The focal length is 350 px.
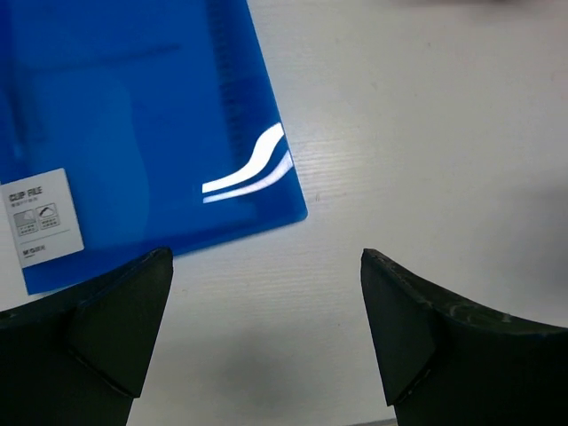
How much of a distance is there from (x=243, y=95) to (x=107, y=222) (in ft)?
0.519

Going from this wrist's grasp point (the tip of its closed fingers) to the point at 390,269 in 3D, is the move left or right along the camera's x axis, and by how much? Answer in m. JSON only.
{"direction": "right", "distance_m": 0.043}

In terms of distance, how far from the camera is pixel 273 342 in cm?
30.3

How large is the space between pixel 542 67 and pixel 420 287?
0.370 m

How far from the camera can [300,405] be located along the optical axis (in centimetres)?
30.0

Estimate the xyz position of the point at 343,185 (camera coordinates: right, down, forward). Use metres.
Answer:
(0.060, -0.029, 0.318)

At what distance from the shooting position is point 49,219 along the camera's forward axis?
0.929ft

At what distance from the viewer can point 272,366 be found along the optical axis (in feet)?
0.988

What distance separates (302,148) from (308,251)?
0.307ft

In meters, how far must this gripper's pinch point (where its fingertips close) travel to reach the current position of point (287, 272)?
0.163

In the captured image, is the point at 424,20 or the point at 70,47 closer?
the point at 70,47

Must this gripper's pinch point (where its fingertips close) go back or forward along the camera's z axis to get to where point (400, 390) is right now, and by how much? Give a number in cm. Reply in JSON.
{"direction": "back", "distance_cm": 5.0}

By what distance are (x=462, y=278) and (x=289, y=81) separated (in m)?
0.242

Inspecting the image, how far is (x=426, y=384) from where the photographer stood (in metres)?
0.082

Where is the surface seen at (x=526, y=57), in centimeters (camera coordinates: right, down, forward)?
(24.7, -15.7, 34.1)

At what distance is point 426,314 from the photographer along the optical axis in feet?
0.268

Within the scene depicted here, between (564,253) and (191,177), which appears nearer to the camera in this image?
(191,177)

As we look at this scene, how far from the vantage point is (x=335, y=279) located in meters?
0.311

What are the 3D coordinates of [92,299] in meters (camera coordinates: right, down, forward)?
(-0.047, 0.021, 0.089)

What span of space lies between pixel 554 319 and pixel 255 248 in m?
0.286

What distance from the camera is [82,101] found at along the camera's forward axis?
0.298 meters

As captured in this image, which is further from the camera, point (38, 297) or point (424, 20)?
point (424, 20)

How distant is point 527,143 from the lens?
33.3cm

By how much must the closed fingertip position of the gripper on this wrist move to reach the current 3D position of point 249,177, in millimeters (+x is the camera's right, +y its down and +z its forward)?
(-18, -51, 152)

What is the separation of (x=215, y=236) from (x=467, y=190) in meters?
0.237
